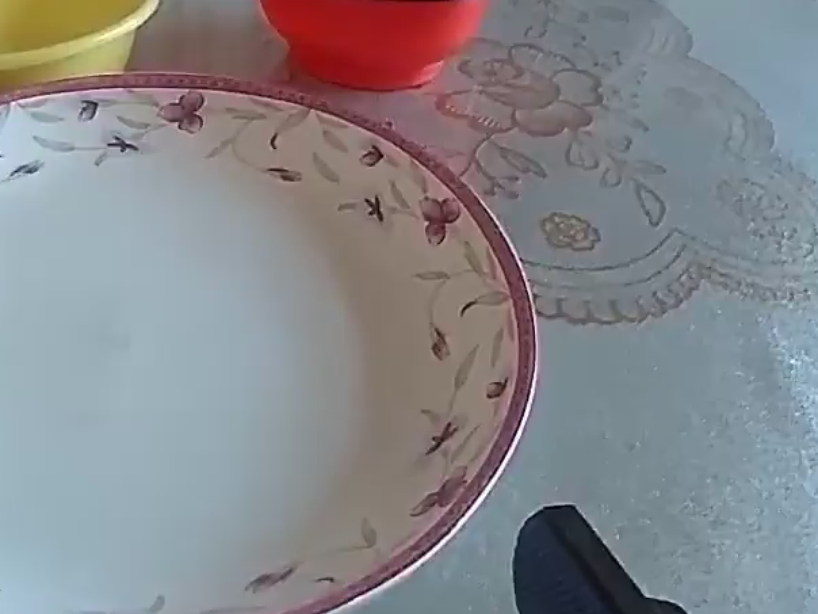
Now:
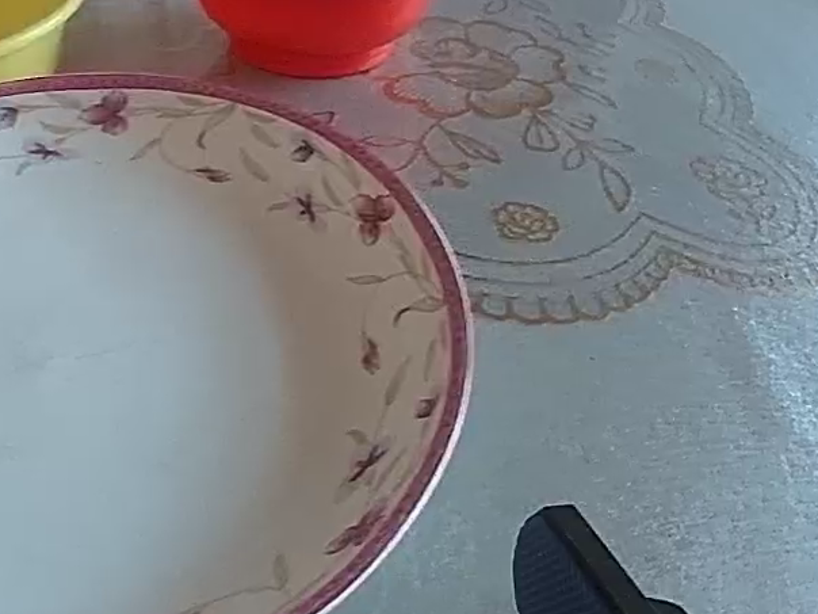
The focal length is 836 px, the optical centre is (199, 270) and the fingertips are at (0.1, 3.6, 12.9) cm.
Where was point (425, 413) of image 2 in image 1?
[496, 394]
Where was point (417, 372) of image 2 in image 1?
[485, 359]
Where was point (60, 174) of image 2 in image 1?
[138, 166]
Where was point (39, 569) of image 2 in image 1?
[135, 530]
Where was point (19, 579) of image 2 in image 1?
[110, 539]
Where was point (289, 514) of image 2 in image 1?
[370, 482]
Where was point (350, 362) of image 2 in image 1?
[420, 349]
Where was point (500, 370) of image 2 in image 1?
[553, 363]
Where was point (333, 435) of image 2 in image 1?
[408, 413]
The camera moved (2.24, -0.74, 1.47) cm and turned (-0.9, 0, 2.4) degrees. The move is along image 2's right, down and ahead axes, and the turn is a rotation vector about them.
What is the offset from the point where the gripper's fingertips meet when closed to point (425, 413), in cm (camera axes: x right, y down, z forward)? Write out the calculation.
Same point in image 1: (496, 394)
Lens distortion: too large to triangulate
Depth ~ 17.1 cm
Right of the camera ~ 4.8 cm
Down from the camera ~ 3.0 cm
From the fingertips = (right, down, depth) - fingertips = (4.8, 3.0, 17.1) - (0.1, 3.6, 12.9) = (4.7, -0.6, 4.2) cm
Would the fingertips close on that exact spot? no
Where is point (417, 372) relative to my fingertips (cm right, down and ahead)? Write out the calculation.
Same point in image 1: (485, 359)
Lens distortion: too large to triangulate
Depth ~ 18.5 cm
Right of the camera ~ 5.0 cm
Down from the camera ~ 2.3 cm
From the fingertips = (right, down, depth) - fingertips = (5.0, 2.3, 18.5) - (0.1, 3.6, 12.9) = (4.9, -1.3, 5.6) cm
Would the fingertips close on that exact spot? no
